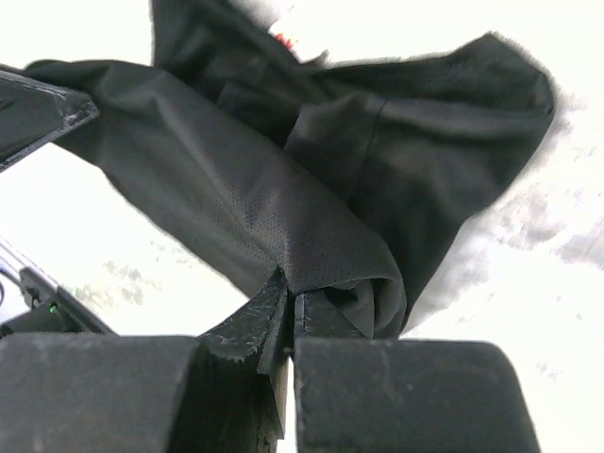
Q: Which is closer to the camera if you compare point (237, 380) and point (384, 295)?
A: point (237, 380)
Q: From the camera's point of view, which is nearer: point (202, 21) or point (327, 217)?
A: point (327, 217)
Q: distance point (384, 295) and point (360, 213)
(Unit: centimeters)
A: 6.9
Q: From the camera's point of view, which is nearer: point (329, 312) or point (360, 213)?
A: point (329, 312)
Q: How far is point (250, 337) located from point (327, 217) in centimeters?
A: 6.7
Q: Say the depth of point (250, 337). (Unit: centimeters)
A: 7.6
Q: How far do you reckon point (237, 380) is from point (202, 21) in centimeters?
A: 24.1
